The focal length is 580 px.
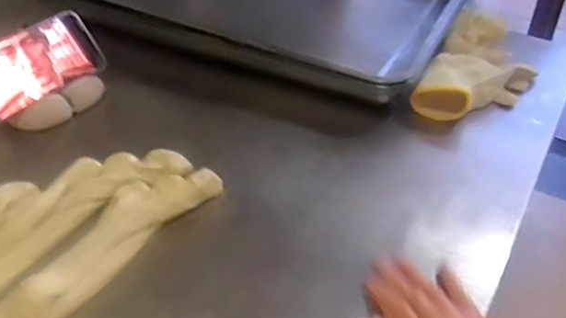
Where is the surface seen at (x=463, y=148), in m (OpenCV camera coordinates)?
(0.222, -0.013, 0.688)

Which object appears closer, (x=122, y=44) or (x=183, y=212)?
(x=183, y=212)

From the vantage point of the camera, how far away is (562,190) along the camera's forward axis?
167.1 cm

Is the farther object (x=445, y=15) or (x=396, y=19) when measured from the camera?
(x=396, y=19)

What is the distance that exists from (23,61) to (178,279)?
0.343 m

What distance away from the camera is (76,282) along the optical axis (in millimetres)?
517

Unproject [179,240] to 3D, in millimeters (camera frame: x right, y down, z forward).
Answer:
(-92, 75, 551)

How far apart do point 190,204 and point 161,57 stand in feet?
1.124

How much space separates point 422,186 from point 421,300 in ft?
0.752

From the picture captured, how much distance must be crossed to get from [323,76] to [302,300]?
30.6cm

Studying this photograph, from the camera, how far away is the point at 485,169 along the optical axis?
686mm

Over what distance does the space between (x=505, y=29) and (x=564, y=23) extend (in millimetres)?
1724

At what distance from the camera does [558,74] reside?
30.26 inches

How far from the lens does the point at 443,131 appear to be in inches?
26.98

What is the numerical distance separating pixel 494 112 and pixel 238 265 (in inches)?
15.26

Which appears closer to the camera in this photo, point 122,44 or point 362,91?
point 362,91

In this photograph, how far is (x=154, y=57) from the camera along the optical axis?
0.858m

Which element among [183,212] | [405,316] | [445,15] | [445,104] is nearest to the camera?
[405,316]

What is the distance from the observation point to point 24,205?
57.8cm

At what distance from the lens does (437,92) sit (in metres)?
0.679

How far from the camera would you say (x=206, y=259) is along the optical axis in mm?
540

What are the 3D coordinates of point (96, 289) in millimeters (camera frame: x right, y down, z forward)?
(-155, 111, 517)

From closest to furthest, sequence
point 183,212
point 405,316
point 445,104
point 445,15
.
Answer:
point 405,316 → point 183,212 → point 445,104 → point 445,15
